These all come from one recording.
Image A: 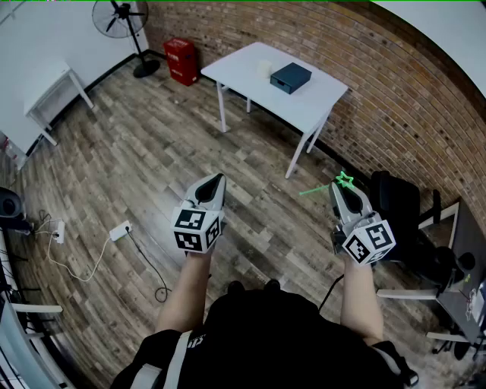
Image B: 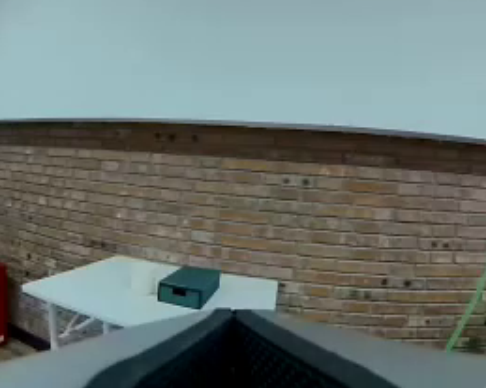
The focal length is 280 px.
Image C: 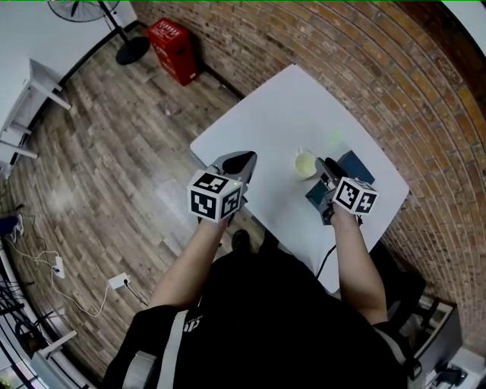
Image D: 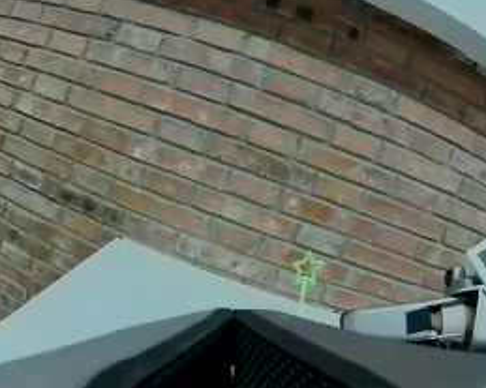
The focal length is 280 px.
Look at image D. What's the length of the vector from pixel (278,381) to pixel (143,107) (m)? 0.62 m
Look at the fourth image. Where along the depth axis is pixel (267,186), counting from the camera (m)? 0.61 m
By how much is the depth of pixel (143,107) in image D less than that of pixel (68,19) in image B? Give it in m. 0.71 m
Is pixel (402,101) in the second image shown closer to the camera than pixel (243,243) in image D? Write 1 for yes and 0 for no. 0
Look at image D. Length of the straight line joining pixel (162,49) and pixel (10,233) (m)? 0.65 m
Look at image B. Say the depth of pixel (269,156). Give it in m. 1.26 m
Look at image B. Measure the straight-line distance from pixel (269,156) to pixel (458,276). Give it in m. 1.04 m
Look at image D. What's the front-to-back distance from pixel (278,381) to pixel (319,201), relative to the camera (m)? 0.54 m
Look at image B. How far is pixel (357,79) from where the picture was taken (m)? 1.07 m
